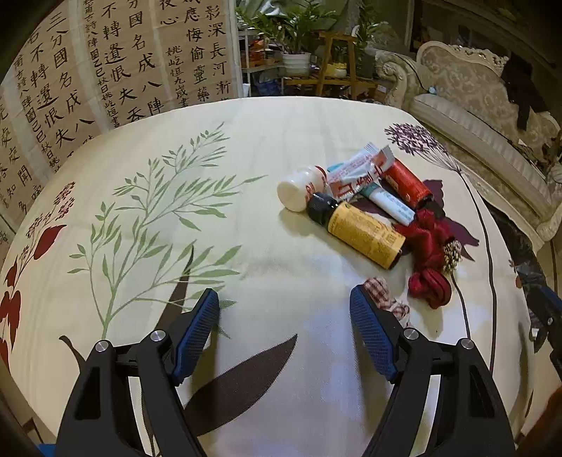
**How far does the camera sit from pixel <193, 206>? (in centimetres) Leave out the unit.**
17

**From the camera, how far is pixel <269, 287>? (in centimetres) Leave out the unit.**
13

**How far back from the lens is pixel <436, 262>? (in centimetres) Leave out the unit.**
11

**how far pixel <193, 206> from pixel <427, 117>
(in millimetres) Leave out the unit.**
1523

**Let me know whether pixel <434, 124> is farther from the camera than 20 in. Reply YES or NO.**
YES

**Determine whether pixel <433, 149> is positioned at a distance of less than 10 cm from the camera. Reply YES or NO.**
NO

